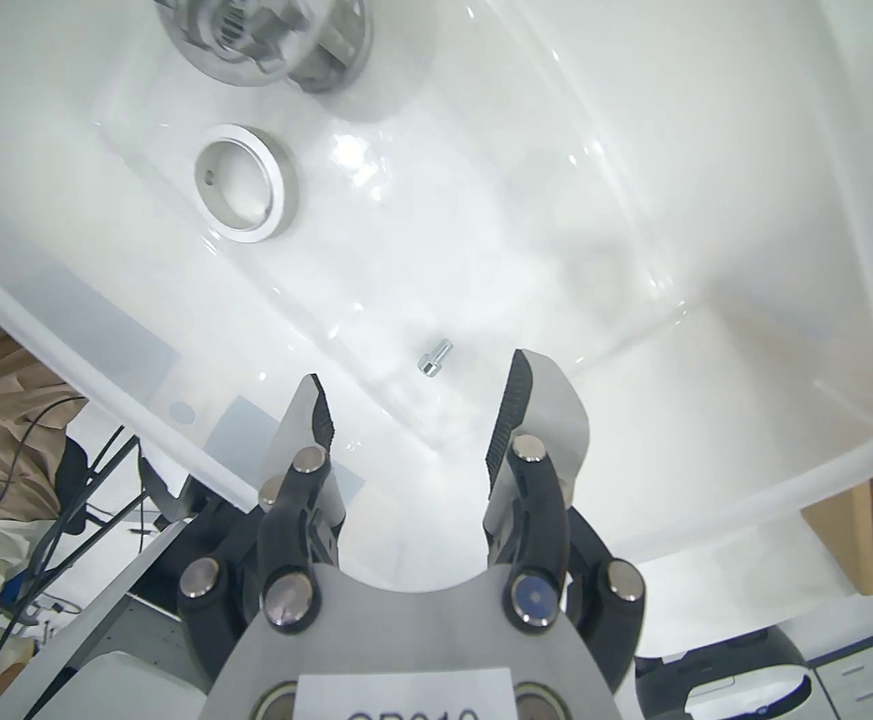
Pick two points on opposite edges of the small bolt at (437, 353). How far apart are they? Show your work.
Physical span ≈ 2.3 cm
Opposite edges: (423, 373), (448, 340)
Apparent span = √((448 - 423)² + (373 - 340)²) = 41 px
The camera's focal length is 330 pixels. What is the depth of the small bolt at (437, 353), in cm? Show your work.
Depth = focal length · physical span / apparent span = 330 · 2.3 / 41 = 18.5 cm
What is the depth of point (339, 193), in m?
0.159
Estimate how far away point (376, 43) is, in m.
0.128
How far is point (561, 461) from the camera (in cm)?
8.5
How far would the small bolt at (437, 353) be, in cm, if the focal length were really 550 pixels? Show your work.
Depth = focal length · physical span / apparent span = 550 · 2.3 / 41 = 30.9 cm
